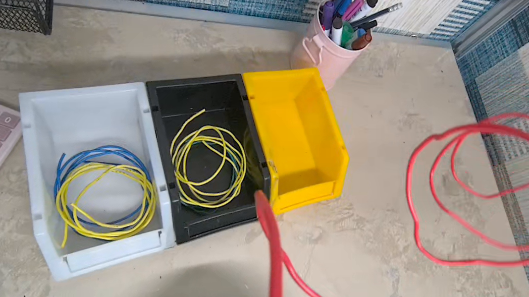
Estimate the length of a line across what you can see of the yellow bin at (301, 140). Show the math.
Actual size ≈ 18.3 cm
Opposite edges: (286, 70), (314, 202)
Size in the image = √((314 - 286)² + (202 - 70)²) = 135 px
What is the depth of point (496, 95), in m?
0.768
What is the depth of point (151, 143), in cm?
38.6
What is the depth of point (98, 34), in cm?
48.4
